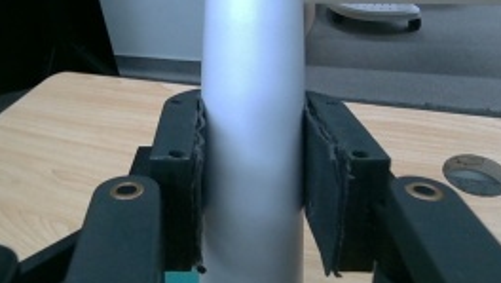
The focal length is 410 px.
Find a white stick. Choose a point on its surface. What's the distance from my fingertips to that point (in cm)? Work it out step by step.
Where the fingertips would meet: pixel (247, 130), depth ≈ 11.2 cm
White stick: pixel (253, 61), depth ≈ 9.3 cm
Ahead = object depth - fingertip depth = 9.3 - 11.2 = -1.9 cm
Right of the fingertips ≈ 0.0 cm
Down from the fingertips ≈ -1.7 cm
Straight-line distance = √(ahead² + right² + down²) = √((-1.9)² + 0.0² + (-1.7)²) = 2.5 cm
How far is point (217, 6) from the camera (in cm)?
9.7
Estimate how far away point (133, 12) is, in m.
1.554
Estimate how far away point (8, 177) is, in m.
0.432
